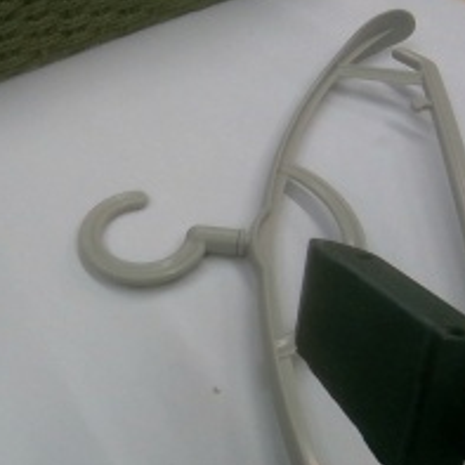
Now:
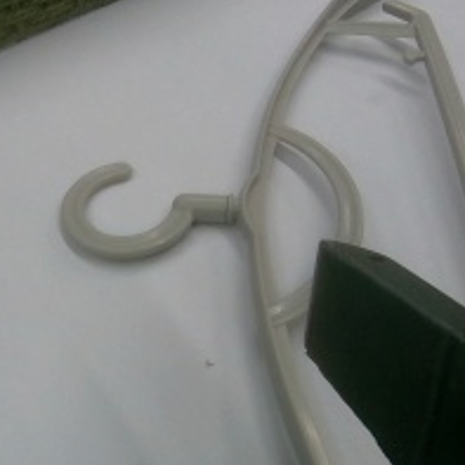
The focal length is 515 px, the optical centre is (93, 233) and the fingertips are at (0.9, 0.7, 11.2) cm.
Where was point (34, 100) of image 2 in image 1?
[55, 124]
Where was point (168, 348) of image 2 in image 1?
[178, 373]
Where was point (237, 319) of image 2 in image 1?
[244, 350]
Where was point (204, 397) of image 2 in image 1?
[210, 422]
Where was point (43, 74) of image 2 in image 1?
[65, 99]
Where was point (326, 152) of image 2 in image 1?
[334, 191]
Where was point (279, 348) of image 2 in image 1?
[284, 379]
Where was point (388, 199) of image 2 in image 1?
[391, 239]
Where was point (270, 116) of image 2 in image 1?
[282, 154]
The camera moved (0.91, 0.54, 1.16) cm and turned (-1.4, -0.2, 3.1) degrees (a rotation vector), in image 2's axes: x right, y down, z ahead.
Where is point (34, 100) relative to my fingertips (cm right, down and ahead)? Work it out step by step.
Match in image 1: (55, 124)
Lens distortion: small
With the camera's turn undone = (55, 124) rotated by (1.4, 0.2, -3.1) degrees = (50, 113)
Disparity in x = 50 - 34 = 16 px
Pixels from centre = 50 - 93 = -43 px
Depth = (focal length × move right - pixels from centre × move ahead) / disparity = (515 × 0.91 - (-43) × 1.16) / 16 = (468.65 - (-49.88)) / 16 = 518.53 / 16 = 32.4 cm
Right of the camera = (x - centre x) × depth / focal length = (34 - 93) × 32.4 / 515 = -3.7 cm
Down from the camera = (y - centre y) × depth / focal length = (100 - 233) × 32.4 / 515 = -8.4 cm
Offset = (right, down, depth) - fingertips = (-3.7, -8.4, 32.4) - (0.9, 0.7, 11.2) = (-4.6, -9.1, 21.2) cm
Between the fingers? no
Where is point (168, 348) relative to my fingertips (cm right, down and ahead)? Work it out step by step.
Match in image 1: (178, 373)
Lens distortion: small
With the camera's turn undone = (178, 373) rotated by (1.4, 0.2, -3.1) degrees = (186, 355)
Disparity in x = 186 - 168 = 18 px
Pixels from centre = 186 - 93 = 93 px
Depth = (focal length × move right - pixels from centre × move ahead) / disparity = (515 × 0.91 - 93 × 1.16) / 18 = (468.65 - 107.88) / 18 = 360.77 / 18 = 20.0 cm
Right of the camera = (x - centre x) × depth / focal length = (168 - 93) × 20.0 / 515 = 2.9 cm
Down from the camera = (y - centre y) × depth / focal length = (348 - 233) × 20.0 / 515 = 4.5 cm
Offset = (right, down, depth) - fingertips = (2.9, 4.5, 20.0) - (0.9, 0.7, 11.2) = (2.0, 3.8, 8.8) cm
Between the fingers? no
